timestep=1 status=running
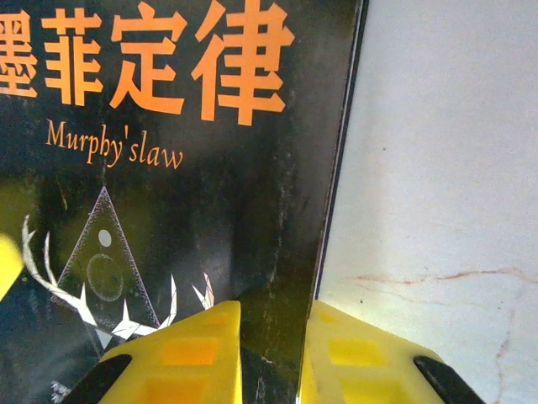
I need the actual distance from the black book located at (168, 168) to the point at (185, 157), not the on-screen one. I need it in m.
around 0.007 m
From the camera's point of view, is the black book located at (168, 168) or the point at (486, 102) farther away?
the black book located at (168, 168)
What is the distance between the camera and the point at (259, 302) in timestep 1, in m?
around 0.086 m
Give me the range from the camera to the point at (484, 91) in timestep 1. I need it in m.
around 0.070 m
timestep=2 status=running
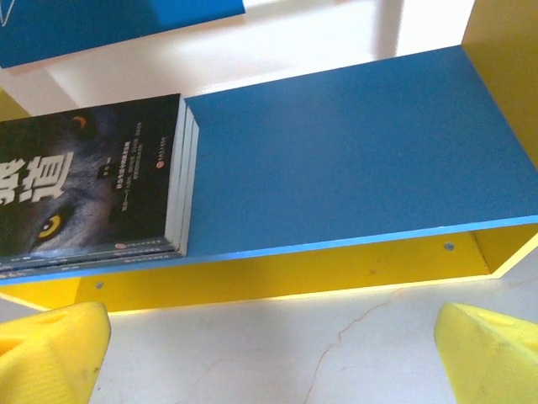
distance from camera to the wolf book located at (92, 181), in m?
around 0.274 m
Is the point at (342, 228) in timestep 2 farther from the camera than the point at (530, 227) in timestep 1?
yes
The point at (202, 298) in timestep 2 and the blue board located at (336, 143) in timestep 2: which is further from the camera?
the point at (202, 298) in timestep 2
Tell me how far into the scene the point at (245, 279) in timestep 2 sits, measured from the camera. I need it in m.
around 0.390 m
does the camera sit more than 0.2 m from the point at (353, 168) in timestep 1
no
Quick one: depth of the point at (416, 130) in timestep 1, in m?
around 0.077 m
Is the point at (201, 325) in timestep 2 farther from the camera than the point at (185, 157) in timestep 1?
yes
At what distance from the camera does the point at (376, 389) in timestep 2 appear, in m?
around 0.314 m
